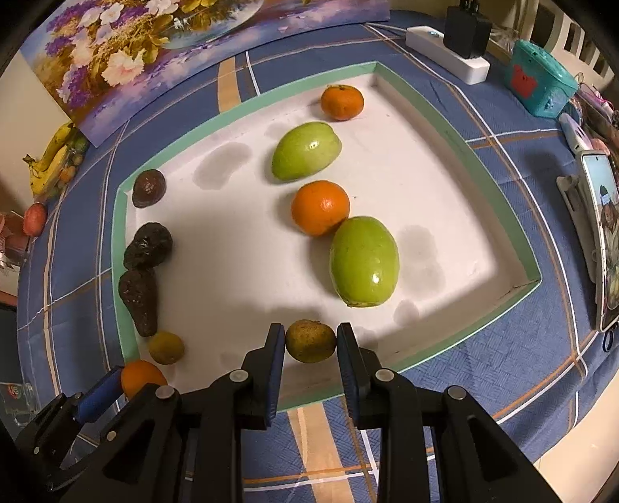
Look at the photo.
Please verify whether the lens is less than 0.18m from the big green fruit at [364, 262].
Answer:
Yes.
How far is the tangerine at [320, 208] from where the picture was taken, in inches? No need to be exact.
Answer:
The tangerine at [320, 208] sits about 5in away.
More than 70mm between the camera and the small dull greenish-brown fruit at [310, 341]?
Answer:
Yes.
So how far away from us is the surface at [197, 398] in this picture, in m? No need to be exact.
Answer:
The depth is 0.06m.
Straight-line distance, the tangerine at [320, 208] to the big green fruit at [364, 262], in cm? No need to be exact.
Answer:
approx 4cm
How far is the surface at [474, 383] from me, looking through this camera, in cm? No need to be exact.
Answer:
Approximately 11cm.
